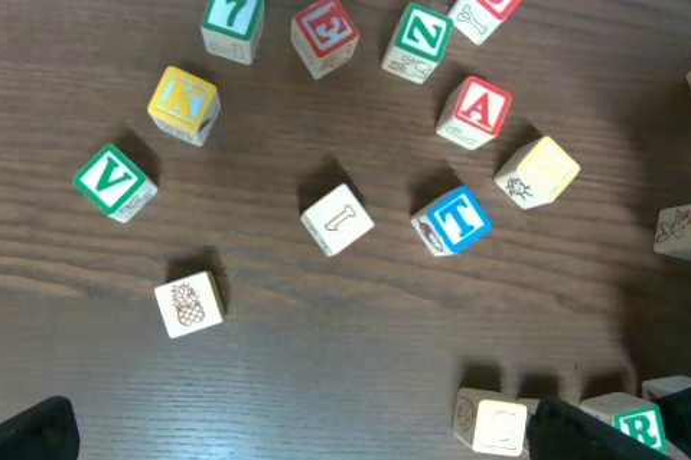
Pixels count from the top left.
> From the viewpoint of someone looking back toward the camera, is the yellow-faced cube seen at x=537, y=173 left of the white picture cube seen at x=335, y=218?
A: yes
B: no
A
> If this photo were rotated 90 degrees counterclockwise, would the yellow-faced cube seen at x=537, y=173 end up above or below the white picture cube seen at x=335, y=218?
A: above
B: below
A
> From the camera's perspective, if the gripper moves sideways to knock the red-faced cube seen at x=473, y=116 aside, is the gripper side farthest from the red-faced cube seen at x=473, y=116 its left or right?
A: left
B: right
A
